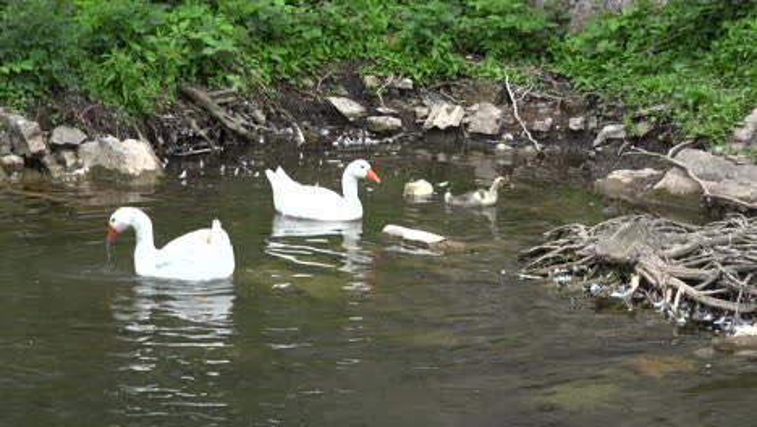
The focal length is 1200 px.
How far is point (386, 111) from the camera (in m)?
18.766
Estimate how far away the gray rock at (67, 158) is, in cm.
1547.7
